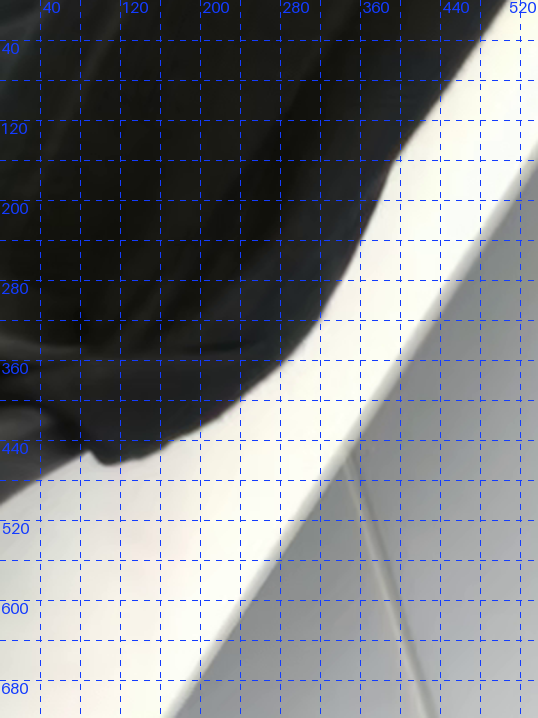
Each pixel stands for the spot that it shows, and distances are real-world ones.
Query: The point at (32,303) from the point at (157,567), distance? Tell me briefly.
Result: Roughly 38.6 centimetres.
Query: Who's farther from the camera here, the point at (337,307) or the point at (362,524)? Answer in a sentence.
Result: My answer is the point at (362,524).
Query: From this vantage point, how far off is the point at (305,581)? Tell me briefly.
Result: About 62.3 centimetres from the camera.
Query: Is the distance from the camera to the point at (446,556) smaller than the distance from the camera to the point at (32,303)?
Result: no
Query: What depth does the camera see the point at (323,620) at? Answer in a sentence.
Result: It's roughly 58.3 centimetres from the lens.
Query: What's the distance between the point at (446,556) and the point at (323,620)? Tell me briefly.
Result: Around 11.0 centimetres, point to point.
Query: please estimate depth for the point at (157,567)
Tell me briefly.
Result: Looks like 47.5 centimetres.
